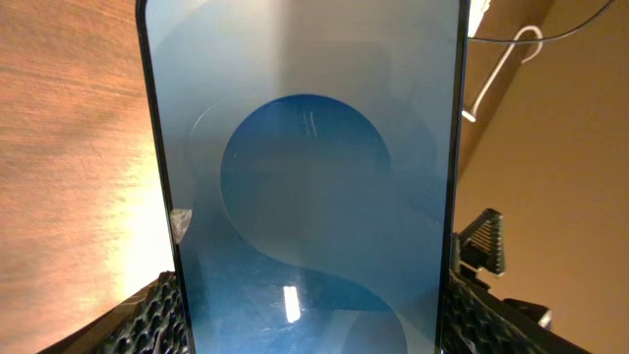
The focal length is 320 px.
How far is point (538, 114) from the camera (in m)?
0.741
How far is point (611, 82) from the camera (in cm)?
65.9
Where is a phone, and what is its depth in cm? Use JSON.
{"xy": [305, 88], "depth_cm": 7.8}
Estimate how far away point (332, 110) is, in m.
0.079
